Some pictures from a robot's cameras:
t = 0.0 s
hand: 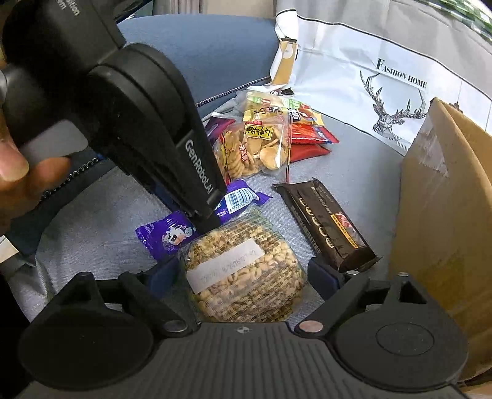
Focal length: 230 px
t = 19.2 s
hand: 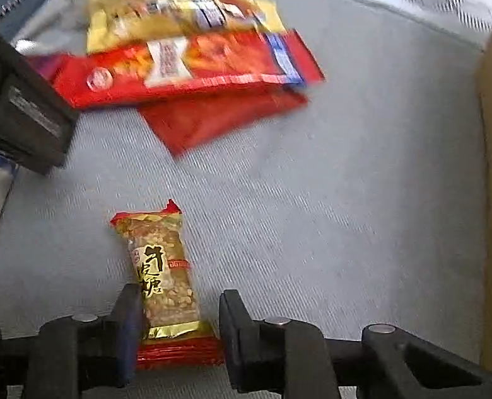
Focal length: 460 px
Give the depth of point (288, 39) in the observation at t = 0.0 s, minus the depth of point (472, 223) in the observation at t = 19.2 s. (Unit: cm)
15.8
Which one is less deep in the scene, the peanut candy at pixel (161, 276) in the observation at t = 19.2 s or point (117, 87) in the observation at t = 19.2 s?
peanut candy at pixel (161, 276) in the observation at t = 19.2 s
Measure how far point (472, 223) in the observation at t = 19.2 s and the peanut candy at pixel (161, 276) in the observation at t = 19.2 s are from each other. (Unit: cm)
15.9
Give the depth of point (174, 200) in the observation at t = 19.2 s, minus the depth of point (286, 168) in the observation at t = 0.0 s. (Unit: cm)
-4.7
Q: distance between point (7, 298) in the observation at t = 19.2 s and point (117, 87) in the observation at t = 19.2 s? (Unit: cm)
11.9
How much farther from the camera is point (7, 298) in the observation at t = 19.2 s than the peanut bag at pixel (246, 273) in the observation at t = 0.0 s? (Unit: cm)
4.3
